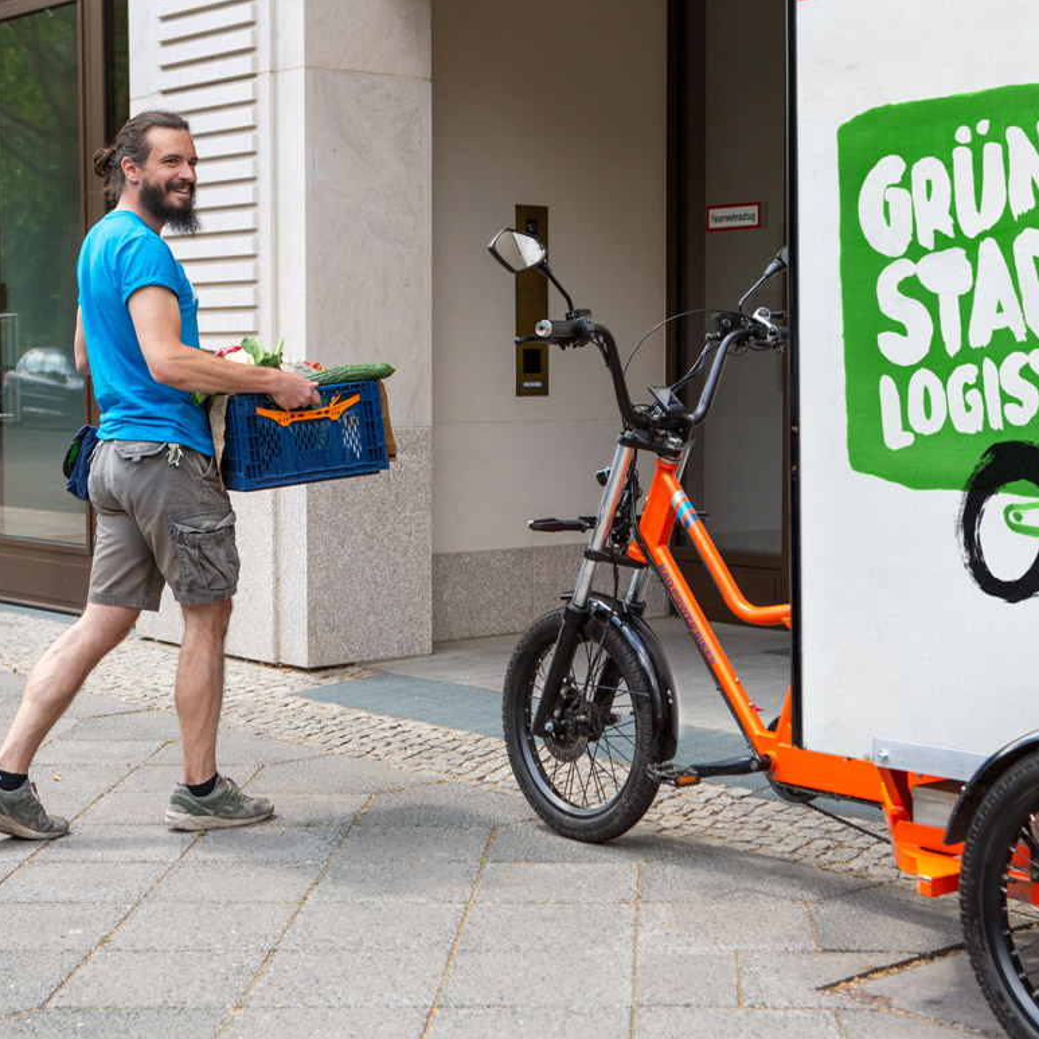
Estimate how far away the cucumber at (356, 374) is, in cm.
497.3
